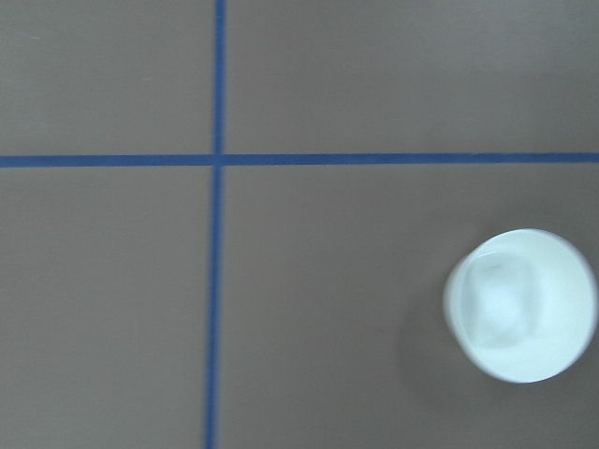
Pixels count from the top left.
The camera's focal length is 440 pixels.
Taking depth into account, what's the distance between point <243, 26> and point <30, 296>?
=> 0.265 meters
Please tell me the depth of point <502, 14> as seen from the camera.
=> 0.383 meters
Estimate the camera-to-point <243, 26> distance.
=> 0.349 meters
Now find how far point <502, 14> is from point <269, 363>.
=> 0.362 meters
